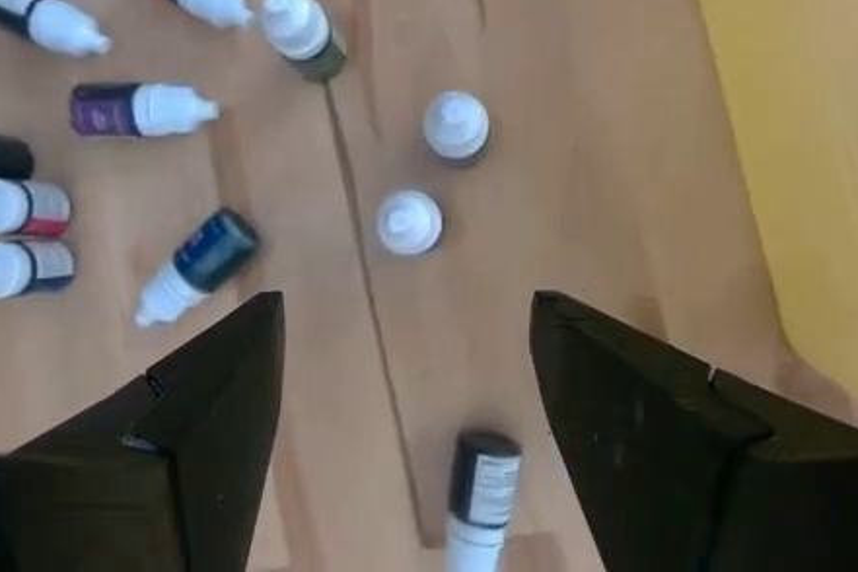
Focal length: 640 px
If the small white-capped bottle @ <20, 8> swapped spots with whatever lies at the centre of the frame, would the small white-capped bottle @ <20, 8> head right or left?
Right
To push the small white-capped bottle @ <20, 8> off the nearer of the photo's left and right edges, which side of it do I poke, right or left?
Right
